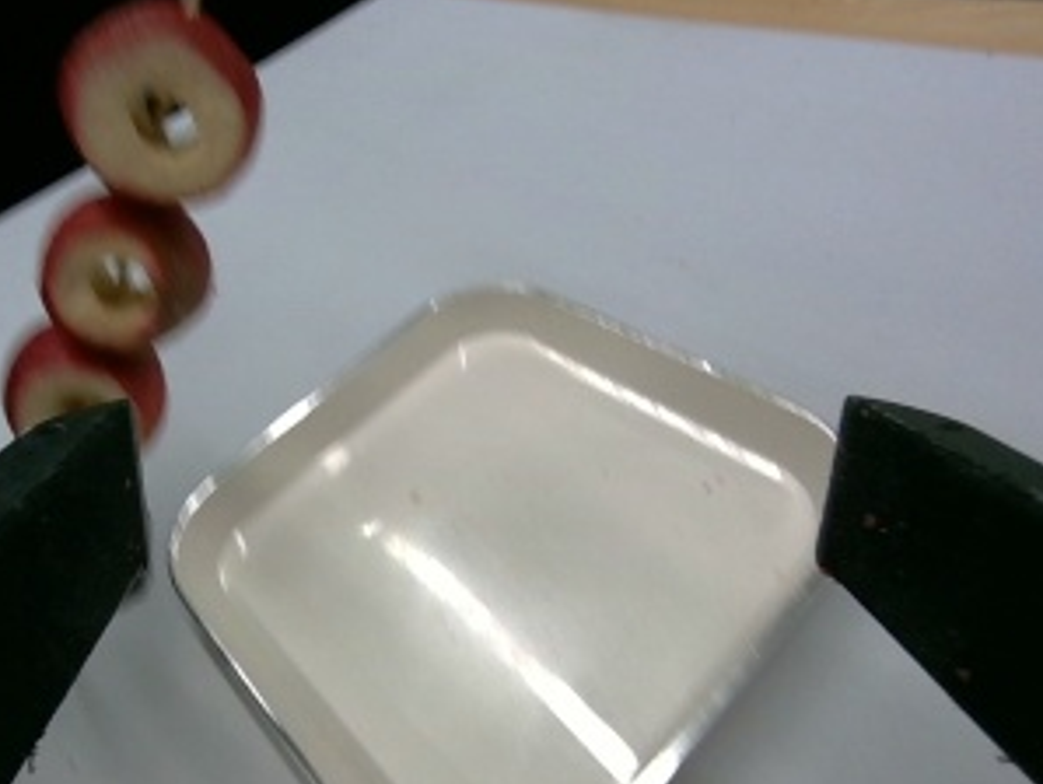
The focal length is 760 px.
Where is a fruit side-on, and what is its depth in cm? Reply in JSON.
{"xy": [159, 85], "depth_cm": 12.4}
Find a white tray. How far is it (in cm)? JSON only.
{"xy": [491, 561], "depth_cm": 21.1}
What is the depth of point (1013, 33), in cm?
34.7
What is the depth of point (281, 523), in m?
0.24
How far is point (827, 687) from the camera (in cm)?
16.9
